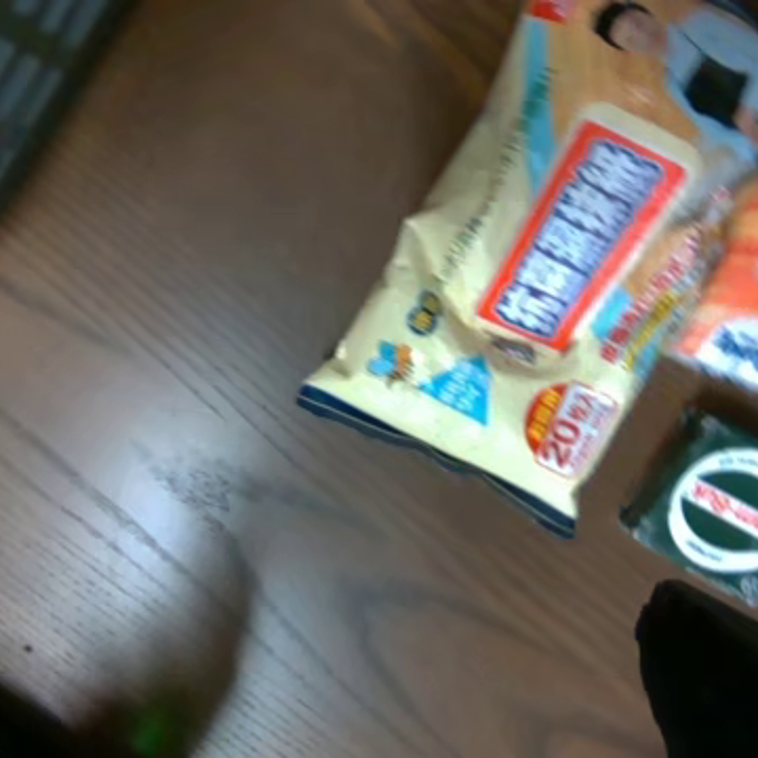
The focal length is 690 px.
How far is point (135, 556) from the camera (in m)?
0.344
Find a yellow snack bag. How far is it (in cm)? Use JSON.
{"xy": [649, 106], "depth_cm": 23.9}
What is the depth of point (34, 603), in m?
0.355
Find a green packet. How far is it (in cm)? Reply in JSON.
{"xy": [729, 508], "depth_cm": 28.7}
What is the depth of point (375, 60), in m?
0.294
